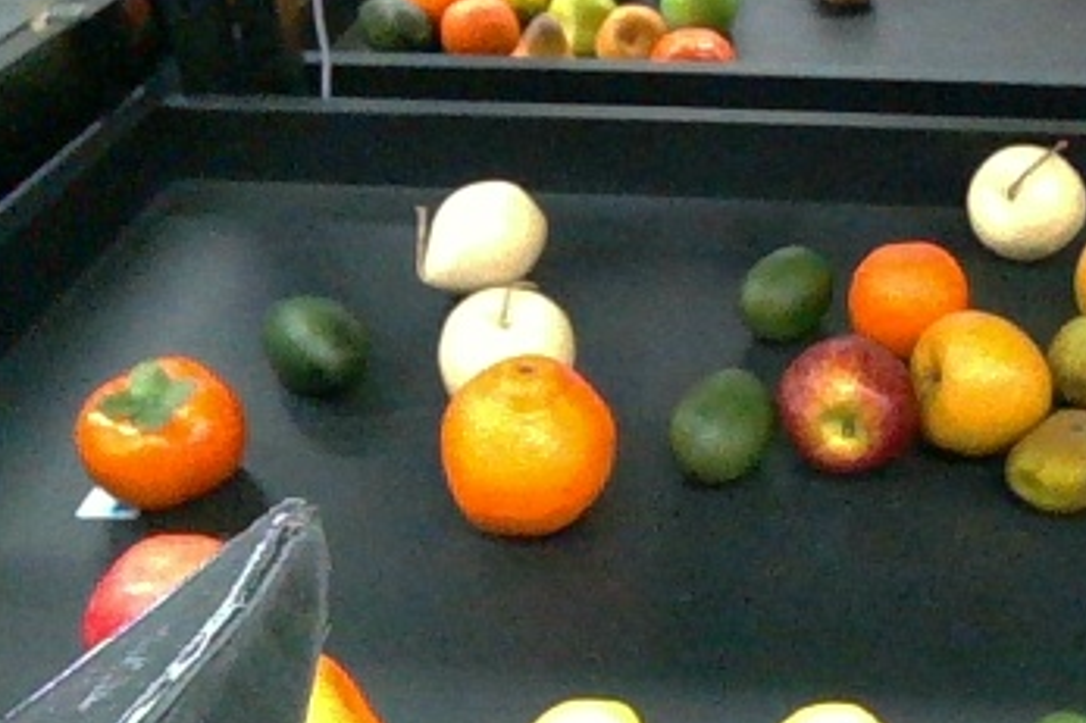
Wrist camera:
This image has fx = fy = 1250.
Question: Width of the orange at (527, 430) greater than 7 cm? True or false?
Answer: True.

